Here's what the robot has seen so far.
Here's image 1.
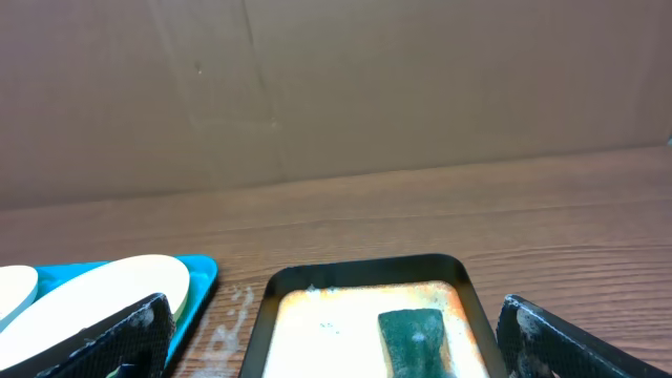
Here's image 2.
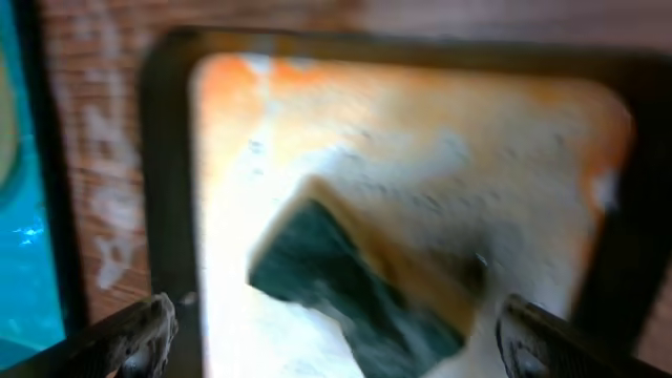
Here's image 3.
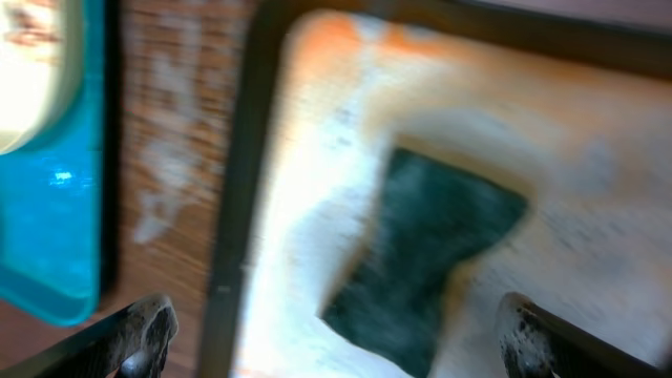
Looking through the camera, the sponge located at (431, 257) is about 0.139 metres away.
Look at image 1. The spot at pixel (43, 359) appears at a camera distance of 0.059 metres.
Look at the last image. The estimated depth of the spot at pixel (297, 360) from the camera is 0.186 metres.
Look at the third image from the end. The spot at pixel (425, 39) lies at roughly 0.528 metres from the camera.
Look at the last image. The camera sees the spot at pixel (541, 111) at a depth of 0.122 metres.
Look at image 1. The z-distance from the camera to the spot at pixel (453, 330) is 0.288 metres.
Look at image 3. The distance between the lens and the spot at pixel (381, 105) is 0.139 metres.
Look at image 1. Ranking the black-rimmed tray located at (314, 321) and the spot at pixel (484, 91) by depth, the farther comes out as the spot at pixel (484, 91).
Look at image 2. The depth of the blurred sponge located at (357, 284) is 0.153 metres.
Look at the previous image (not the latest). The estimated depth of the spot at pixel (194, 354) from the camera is 0.203 metres.
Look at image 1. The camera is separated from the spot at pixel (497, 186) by 0.527 metres.
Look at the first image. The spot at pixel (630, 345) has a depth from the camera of 0.264 metres.
